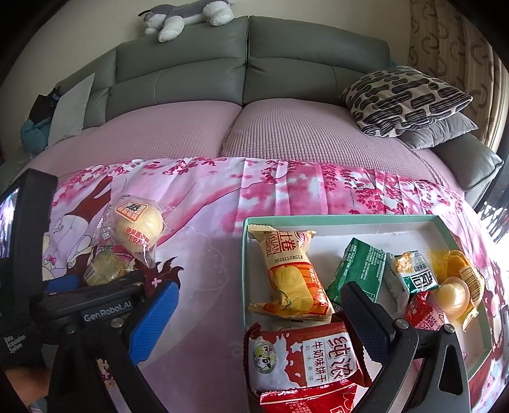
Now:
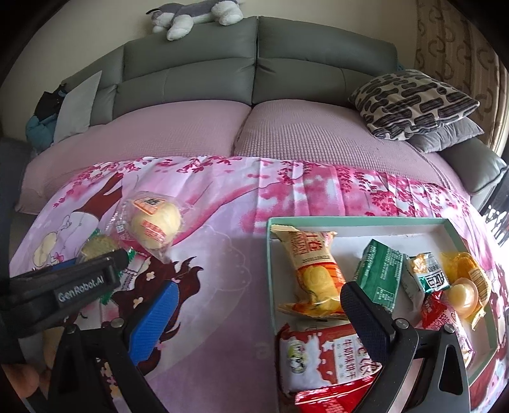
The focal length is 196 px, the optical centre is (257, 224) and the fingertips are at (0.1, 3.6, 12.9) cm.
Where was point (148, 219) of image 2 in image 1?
[131, 226]
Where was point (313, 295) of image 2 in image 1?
[283, 296]
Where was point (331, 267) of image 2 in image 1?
[304, 267]
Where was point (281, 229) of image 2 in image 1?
[257, 229]
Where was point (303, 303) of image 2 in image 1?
[274, 303]
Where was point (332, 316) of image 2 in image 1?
[305, 317]
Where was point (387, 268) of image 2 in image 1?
[369, 268]
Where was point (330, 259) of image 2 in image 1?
[303, 259]
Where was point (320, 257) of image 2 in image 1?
[292, 256]
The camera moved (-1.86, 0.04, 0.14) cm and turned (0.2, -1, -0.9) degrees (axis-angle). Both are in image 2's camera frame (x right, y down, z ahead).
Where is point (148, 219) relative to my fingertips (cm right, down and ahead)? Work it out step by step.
Same point in image 1: (131, 226)
Lens distortion: too large to triangulate
Depth ≈ 16.3 cm
Right of the camera ≈ -10.3 cm
Down from the camera ≈ -0.4 cm
From the fingertips = (right, down, depth) - fingertips = (-10.3, -0.4, 16.3) - (0.1, 3.6, 12.9) = (-10.4, -4.0, 3.4) cm
Between the fingers? no
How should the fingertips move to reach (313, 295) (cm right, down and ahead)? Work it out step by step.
Same point in image 1: (283, 296)
Lens distortion: too large to triangulate
Depth ≈ 12.0 cm
Right of the camera ≈ 3.7 cm
Down from the camera ≈ 4.7 cm
From the fingertips = (right, down, depth) - fingertips = (3.7, 4.7, 12.0) - (0.1, 3.6, 12.9) = (3.6, 1.1, -0.9) cm
Between the fingers? maybe
